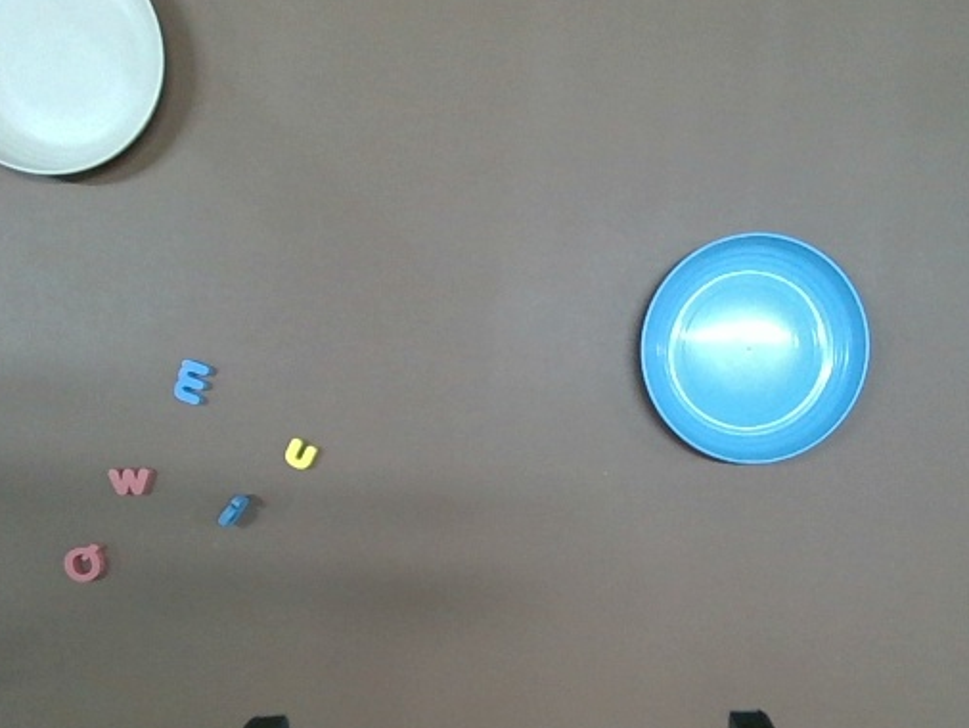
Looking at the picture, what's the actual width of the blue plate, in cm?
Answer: 19.6 centimeters.
